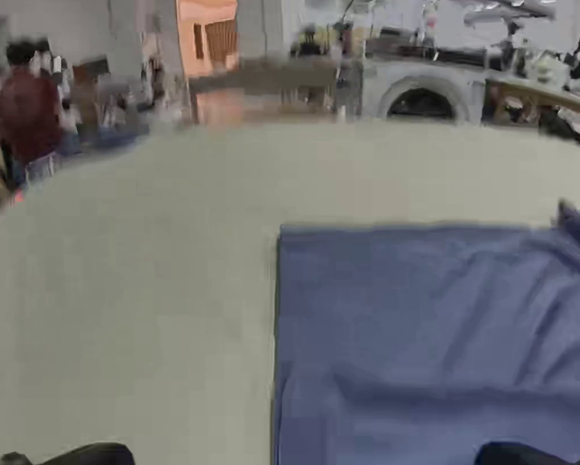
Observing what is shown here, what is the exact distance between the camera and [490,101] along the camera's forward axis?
1322 mm

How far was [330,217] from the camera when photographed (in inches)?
18.30

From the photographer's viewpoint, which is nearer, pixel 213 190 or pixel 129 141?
pixel 213 190

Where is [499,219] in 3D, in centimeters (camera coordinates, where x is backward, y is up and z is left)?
(-44.6, 3.2, -32.6)

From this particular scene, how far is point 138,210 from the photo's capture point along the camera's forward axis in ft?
1.80

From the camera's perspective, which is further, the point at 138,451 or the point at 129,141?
the point at 129,141

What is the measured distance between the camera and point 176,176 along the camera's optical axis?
67.8 centimetres

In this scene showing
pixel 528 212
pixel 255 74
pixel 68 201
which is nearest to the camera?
pixel 528 212

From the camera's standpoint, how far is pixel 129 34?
4759 mm

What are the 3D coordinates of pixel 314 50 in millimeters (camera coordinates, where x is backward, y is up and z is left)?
(-2575, 1579, -197)

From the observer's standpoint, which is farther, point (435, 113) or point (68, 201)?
point (435, 113)

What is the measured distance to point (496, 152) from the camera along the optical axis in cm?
76.9

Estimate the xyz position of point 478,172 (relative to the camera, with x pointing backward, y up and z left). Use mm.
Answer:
(-622, 141, -399)

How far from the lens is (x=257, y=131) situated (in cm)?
100.0

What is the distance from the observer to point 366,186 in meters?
0.56

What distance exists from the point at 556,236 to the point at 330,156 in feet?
1.57

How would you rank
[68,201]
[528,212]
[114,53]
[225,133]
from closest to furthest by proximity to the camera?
[528,212]
[68,201]
[225,133]
[114,53]

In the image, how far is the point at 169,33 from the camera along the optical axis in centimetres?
531.4

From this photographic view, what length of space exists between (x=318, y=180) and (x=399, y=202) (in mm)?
156

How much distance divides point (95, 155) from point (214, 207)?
68.8cm

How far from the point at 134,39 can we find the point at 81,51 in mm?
1011

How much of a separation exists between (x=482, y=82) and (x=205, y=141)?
4.128 feet

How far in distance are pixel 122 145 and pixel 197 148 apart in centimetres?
33.4
